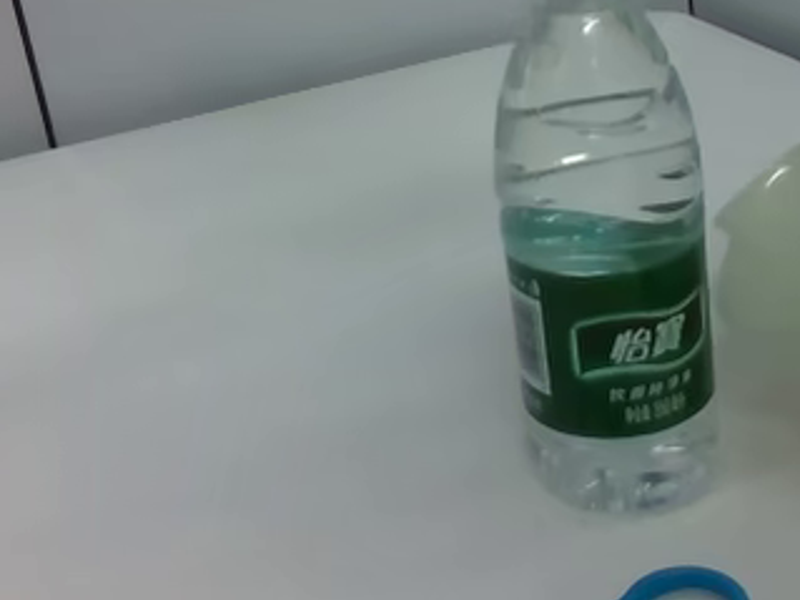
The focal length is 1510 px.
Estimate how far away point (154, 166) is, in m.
0.790
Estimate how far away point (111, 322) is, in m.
0.622
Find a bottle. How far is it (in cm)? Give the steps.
Pixel: (600, 169)
Edge pixels: (501, 212), (702, 200)
Span in pixels = sqrt((702 - 501)**2 + (212 - 200)**2) = 201 px
True span ~ 5.7 cm
Depth = focal length * true span / span in pixels = 1510 * 5.7 / 201 = 42.8 cm
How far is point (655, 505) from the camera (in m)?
0.457
